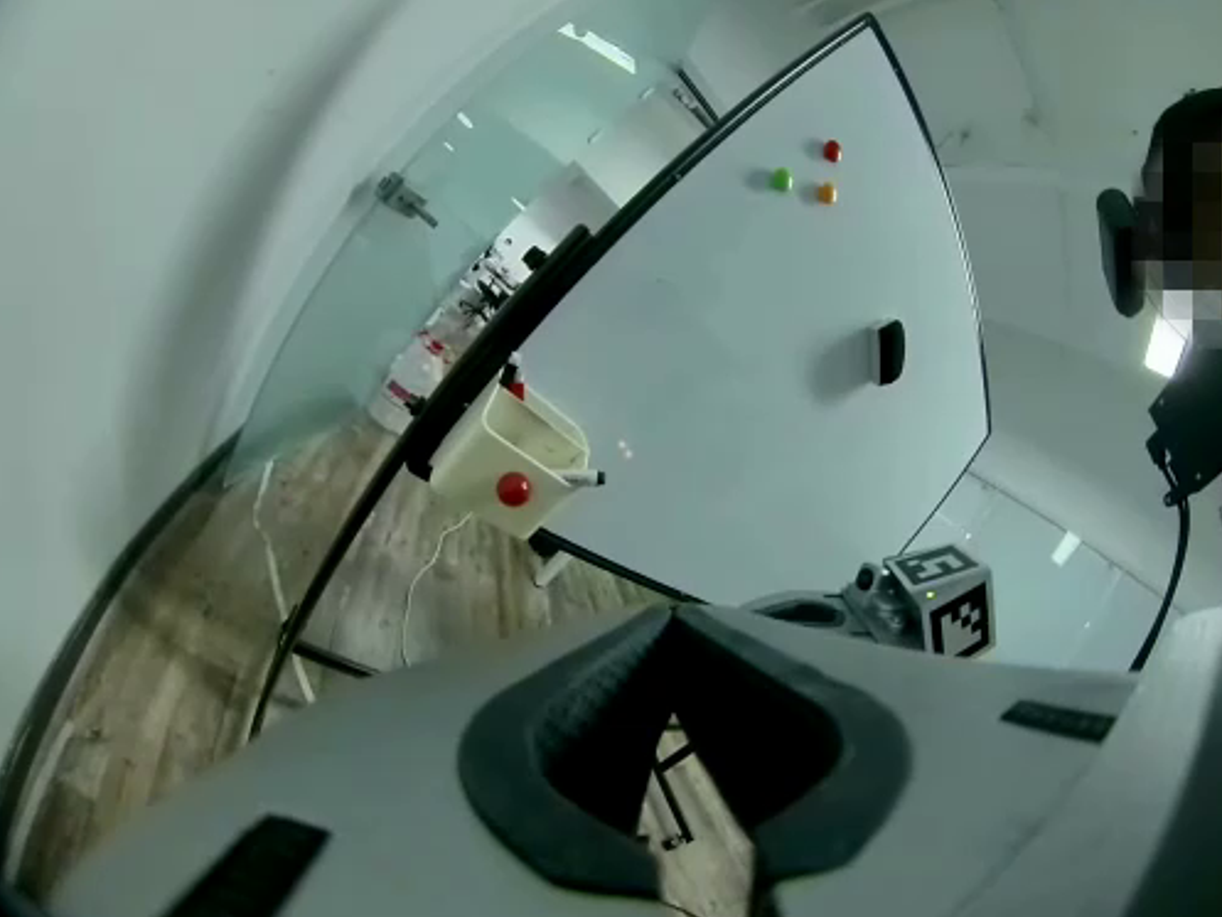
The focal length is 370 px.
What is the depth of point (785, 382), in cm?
53.0
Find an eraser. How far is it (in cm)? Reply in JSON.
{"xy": [888, 352], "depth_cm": 55.4}
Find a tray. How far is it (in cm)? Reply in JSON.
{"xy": [524, 460], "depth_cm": 31.1}
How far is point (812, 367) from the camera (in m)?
0.54
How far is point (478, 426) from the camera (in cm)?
29.2
